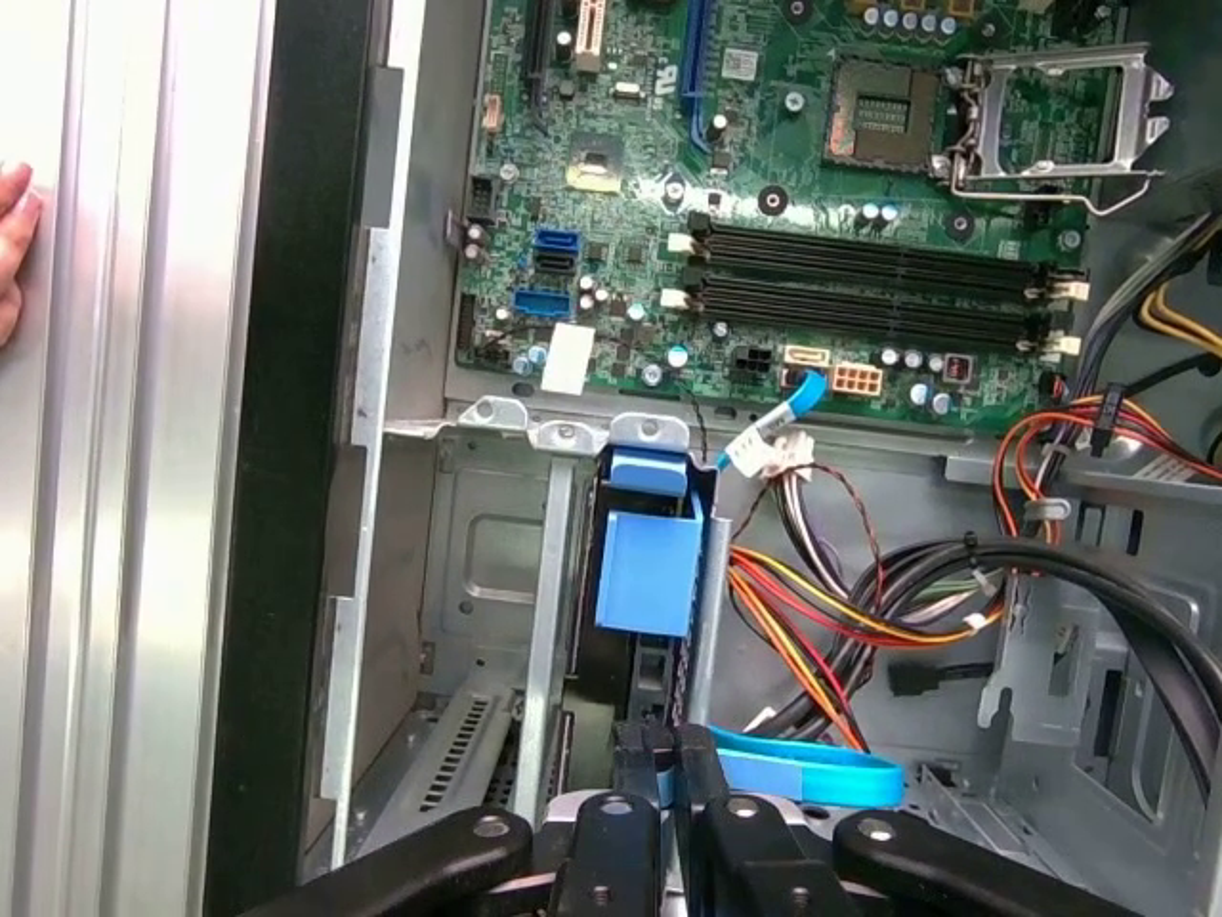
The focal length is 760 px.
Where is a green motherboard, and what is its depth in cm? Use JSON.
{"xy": [783, 144], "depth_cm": 29.6}
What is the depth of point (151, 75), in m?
0.317
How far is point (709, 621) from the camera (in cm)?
17.8
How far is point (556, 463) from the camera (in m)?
0.168
